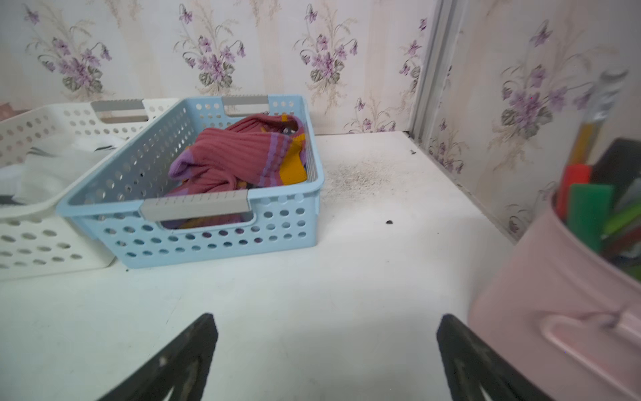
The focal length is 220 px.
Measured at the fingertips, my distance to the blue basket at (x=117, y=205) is 17.8 centimetres.
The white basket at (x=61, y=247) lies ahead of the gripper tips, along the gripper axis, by 9.5 centimetres.
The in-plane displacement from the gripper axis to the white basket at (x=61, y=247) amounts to 23.2 centimetres to the left and 3.6 centimetres down.
